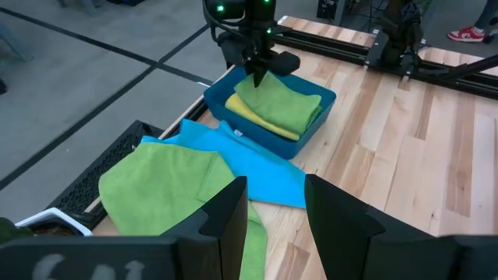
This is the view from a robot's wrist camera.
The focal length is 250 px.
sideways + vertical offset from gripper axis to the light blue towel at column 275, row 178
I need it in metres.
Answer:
0.036 right, 0.178 down
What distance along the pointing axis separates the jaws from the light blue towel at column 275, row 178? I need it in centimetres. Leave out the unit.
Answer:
34.1
